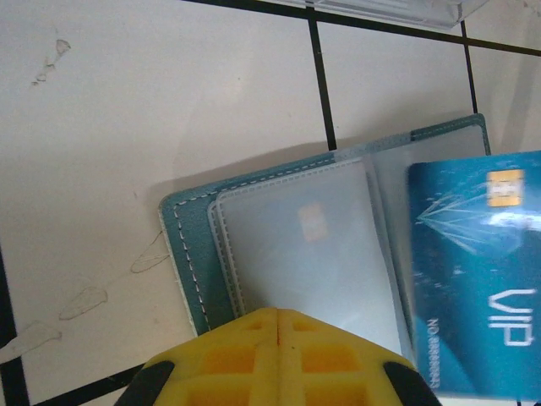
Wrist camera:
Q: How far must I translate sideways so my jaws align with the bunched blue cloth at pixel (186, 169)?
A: I don't see a bunched blue cloth.
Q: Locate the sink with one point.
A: I don't see the sink anywhere in the frame.
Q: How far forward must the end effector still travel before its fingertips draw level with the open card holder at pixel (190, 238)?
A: About 0.6 cm.
